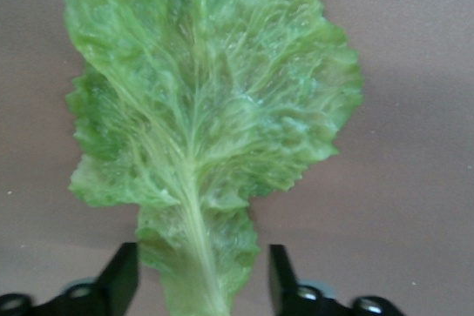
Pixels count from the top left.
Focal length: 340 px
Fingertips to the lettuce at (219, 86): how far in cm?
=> About 8.7 centimeters from the lettuce at (219, 86).
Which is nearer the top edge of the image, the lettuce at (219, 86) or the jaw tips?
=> The lettuce at (219, 86) is closer to the top edge than the jaw tips.
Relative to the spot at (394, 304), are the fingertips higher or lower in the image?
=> In the image, the fingertips appear higher than the spot at (394, 304).
